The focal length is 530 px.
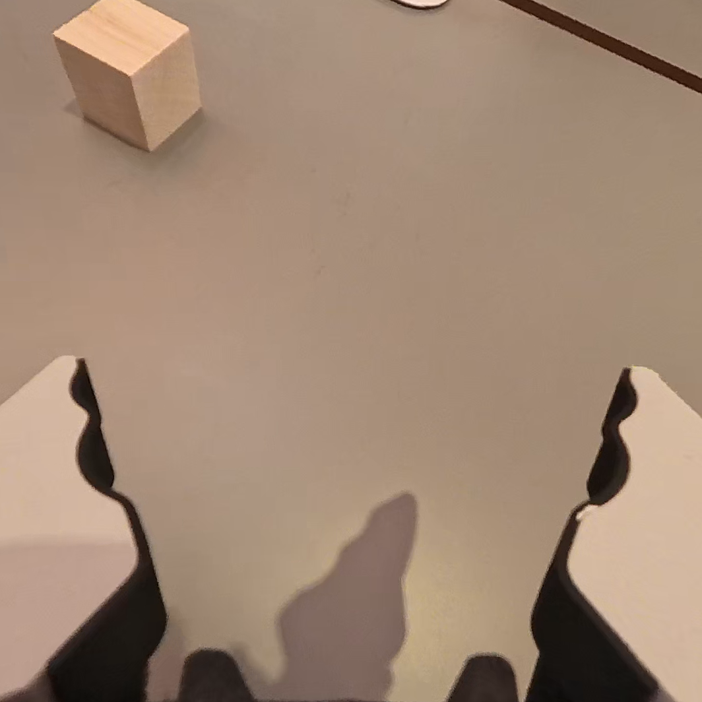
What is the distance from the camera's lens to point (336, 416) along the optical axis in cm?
26.4

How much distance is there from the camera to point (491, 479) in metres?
0.258

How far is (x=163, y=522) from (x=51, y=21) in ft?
1.138

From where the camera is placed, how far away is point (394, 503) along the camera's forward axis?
247 mm

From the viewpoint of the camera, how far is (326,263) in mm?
307

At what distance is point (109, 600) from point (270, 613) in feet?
0.571

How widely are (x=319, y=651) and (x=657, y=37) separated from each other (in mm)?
523

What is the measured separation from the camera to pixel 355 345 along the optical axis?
0.285 metres

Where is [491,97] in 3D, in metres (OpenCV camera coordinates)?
(0.100, -0.178, 0.393)

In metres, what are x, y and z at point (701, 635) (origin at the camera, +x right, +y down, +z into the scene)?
(0.042, 0.034, 0.061)

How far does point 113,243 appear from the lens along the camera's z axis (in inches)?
11.62

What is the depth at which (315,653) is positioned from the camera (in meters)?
0.213

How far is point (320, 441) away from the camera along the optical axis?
257mm

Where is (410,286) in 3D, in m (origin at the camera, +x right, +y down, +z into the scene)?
(0.033, -0.035, 0.307)

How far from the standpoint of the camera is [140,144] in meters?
0.327
